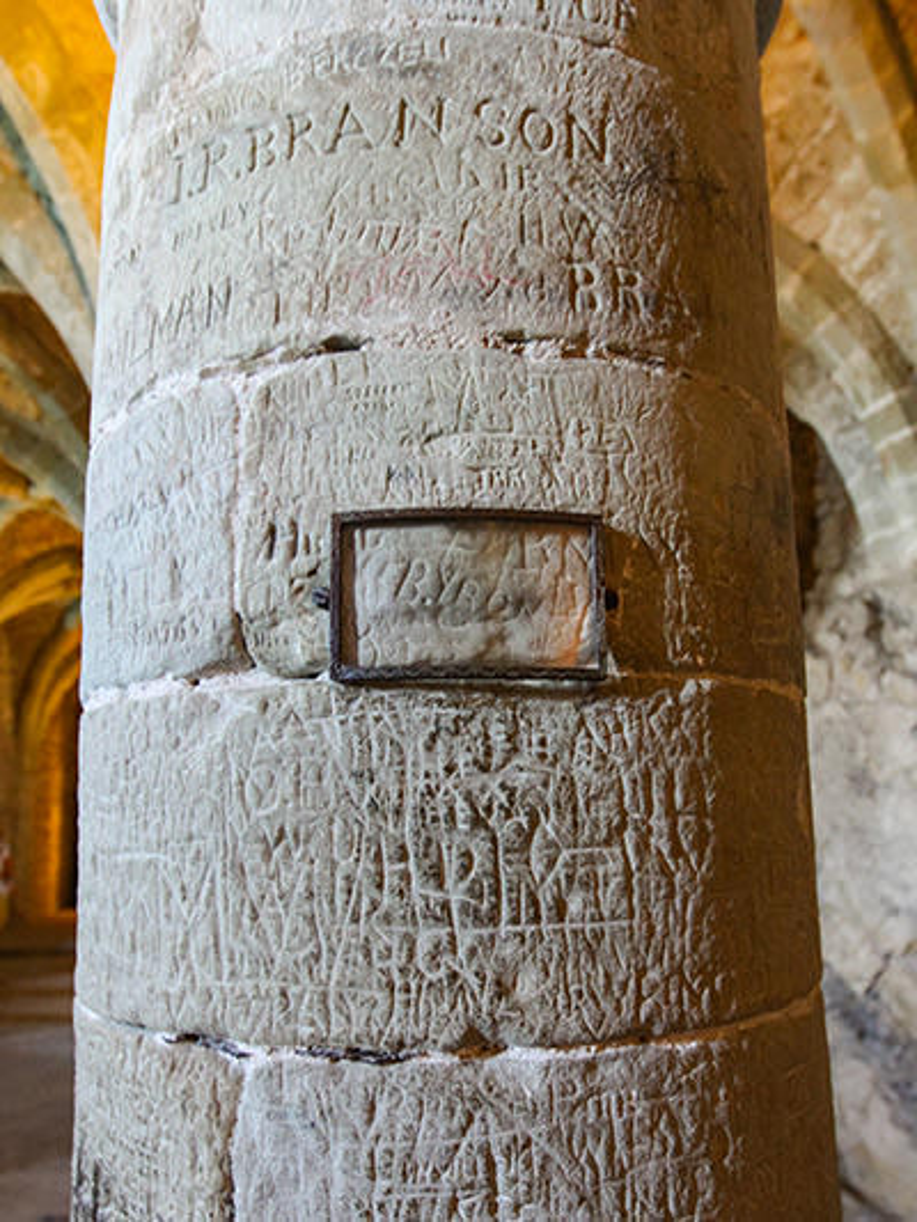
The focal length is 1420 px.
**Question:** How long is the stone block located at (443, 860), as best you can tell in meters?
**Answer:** 0.77

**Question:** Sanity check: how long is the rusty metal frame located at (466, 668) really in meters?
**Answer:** 0.29

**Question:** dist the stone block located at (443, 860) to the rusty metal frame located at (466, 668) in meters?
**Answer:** 0.21

